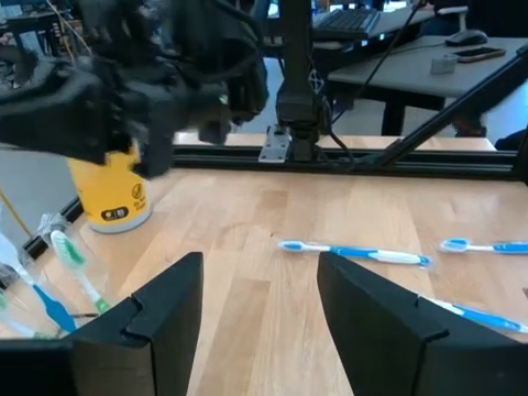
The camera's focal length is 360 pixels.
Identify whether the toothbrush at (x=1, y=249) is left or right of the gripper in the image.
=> left
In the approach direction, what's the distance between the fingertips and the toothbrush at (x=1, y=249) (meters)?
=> 0.113
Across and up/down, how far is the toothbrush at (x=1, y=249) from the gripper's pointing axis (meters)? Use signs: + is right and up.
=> [-0.160, -0.055]
